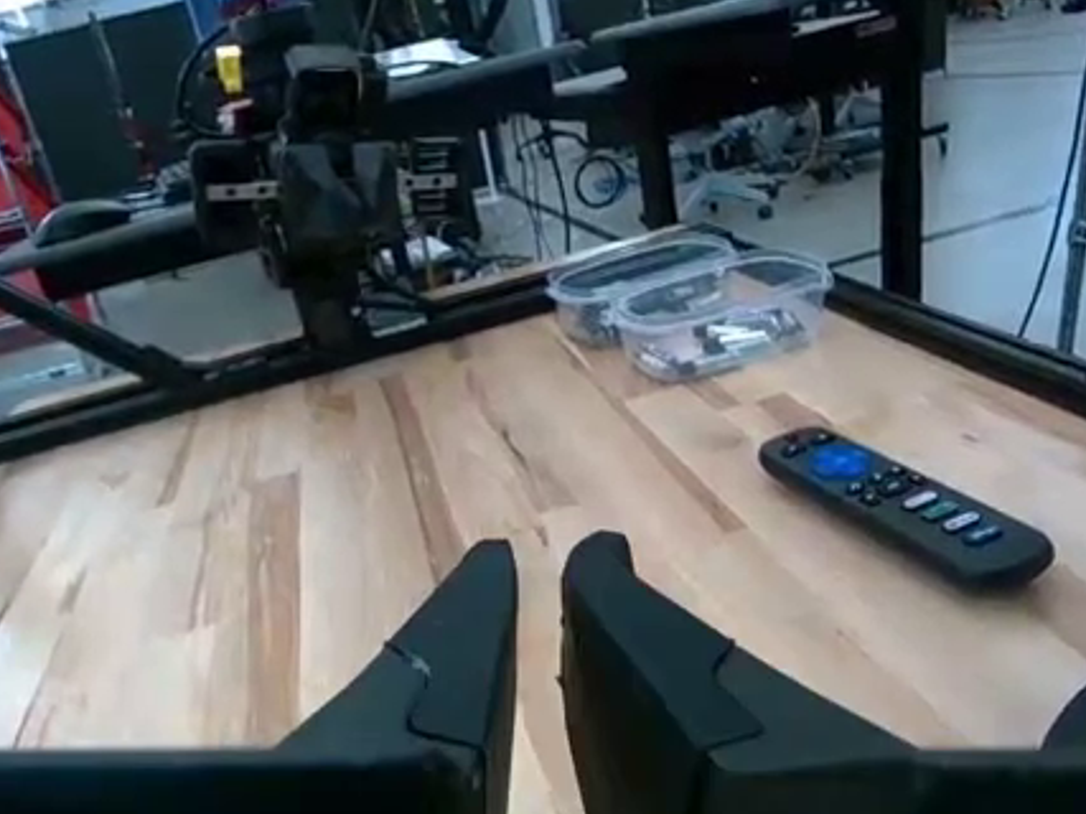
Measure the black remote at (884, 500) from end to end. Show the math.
Real span ~ 13.5 cm
Opposite edges: (770, 443), (1034, 575)
Span in pixels = sqrt((1034 - 770)**2 + (575 - 443)**2) = 295 px
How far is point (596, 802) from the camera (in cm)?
8.4
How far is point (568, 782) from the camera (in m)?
0.284
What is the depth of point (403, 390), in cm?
66.4
